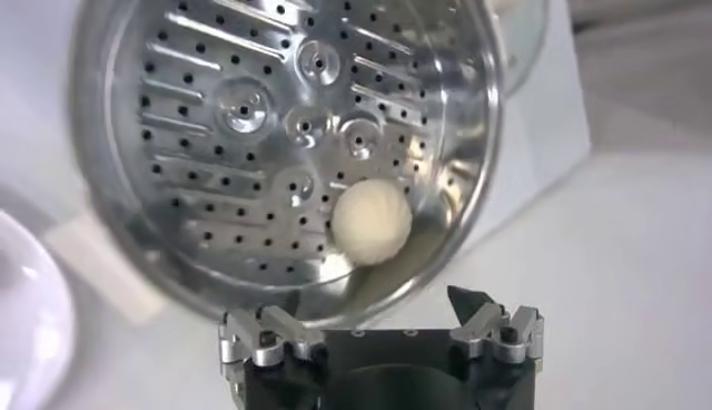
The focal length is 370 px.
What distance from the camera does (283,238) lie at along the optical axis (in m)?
0.316

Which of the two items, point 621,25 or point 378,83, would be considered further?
point 621,25

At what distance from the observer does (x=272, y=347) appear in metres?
0.144

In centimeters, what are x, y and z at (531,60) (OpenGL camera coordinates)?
(27.8, 24.3, -58.7)

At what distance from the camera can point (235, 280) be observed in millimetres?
304

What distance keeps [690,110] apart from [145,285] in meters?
0.922

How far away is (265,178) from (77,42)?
0.145 meters

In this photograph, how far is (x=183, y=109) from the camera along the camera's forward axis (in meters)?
0.263

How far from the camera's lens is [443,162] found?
0.360 metres

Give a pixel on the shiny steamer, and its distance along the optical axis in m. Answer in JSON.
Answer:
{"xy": [224, 168], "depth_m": 0.284}

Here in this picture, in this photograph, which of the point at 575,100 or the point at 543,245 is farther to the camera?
the point at 575,100

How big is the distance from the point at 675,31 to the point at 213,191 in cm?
134.2

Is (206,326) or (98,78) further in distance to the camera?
(206,326)

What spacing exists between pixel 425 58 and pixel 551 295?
340mm

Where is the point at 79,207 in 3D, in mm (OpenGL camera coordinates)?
(-286, 4, -371)

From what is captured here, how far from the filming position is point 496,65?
0.285m

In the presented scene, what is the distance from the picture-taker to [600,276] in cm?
46.5

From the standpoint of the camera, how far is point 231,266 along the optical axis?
0.302 meters
